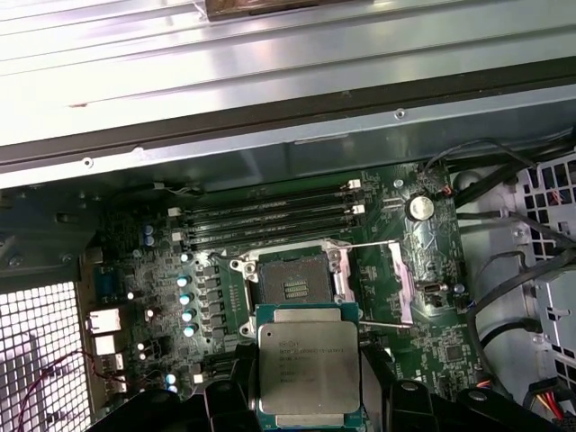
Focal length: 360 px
depth of the surface at x=558, y=215
Measure in metres. Approx. 0.268 m
Which is at a greater distance from the camera, the surface at x=542, y=92 or the surface at x=395, y=354? The surface at x=395, y=354
need distance the surface at x=520, y=356 to the surface at x=557, y=220
Measure in metres. Approx. 0.121 m
Calculate the distance from the surface at x=395, y=354 to the surface at x=474, y=241. Measure in metres. Approx. 0.120 m
